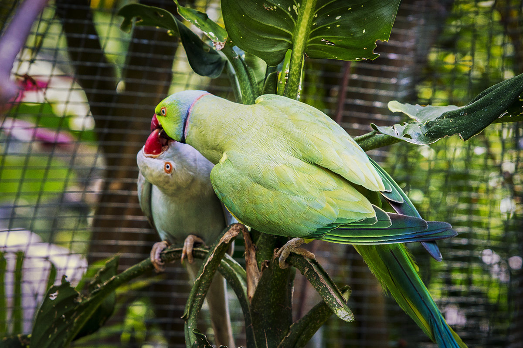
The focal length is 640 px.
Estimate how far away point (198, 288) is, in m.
0.397
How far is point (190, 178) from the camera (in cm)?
53.9
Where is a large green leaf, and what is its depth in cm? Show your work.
Position in the image: (188, 38)
Edge pixels: (127, 5), (222, 68)
Size in pixels = √((222 - 127)² + (68 - 5)²) = 114 px
Real size ≈ 8.8 cm
Depth = focal length × real size / size in pixels = 640 × 8.8 / 114 = 49.4 cm
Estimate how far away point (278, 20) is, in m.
0.414
